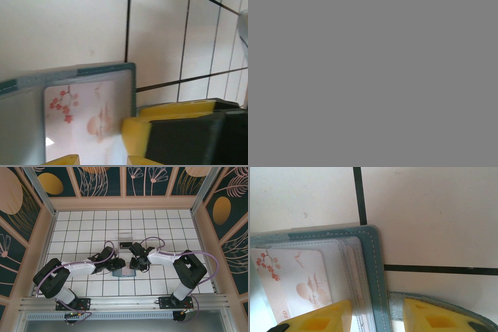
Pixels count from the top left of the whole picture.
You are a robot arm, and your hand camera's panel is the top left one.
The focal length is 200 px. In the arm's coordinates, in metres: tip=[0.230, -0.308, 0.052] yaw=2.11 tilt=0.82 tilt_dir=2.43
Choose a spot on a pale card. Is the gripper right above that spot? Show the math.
Pale card: pixel (84, 126)
Where the gripper would land: (58, 138)
Gap right in the image ~ 0.020 m
Gap up in the image ~ 0.002 m
Image right, in the arm's axes = (cos(yaw), sin(yaw)) = (cos(2.11), sin(2.11)) = (-0.513, 0.858)
Image up, in the arm's axes = (-sin(yaw), cos(yaw)) = (-0.858, -0.513)
Move = gap right * image right + gap up * image up = 0.020 * (-0.513, 0.858) + 0.002 * (-0.858, -0.513) = (-0.012, 0.016) m
New position = tip + move = (0.230, -0.308) + (-0.012, 0.016) = (0.218, -0.292) m
Distance to move = sqrt((-0.012)**2 + 0.016**2) = 0.02000 m
Lined up (within 0.02 m)? 0.02000 >= 0.02, so no
